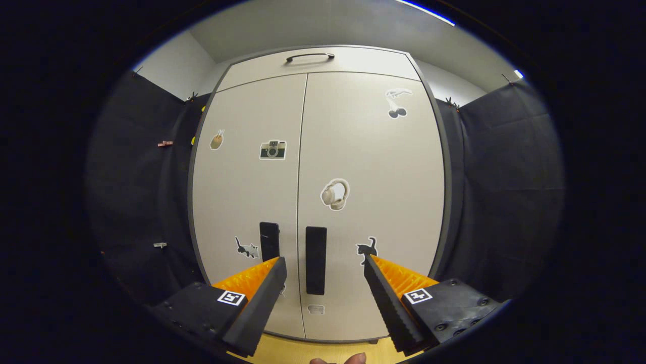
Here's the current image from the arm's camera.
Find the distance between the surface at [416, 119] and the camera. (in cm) 24 cm.
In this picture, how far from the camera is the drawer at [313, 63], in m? 0.28 m.
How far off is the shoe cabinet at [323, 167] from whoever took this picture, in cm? 26 cm.
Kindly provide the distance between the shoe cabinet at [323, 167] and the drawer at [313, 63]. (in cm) 30 cm.
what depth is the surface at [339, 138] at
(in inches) 10 in.
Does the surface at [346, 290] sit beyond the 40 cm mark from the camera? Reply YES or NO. NO.
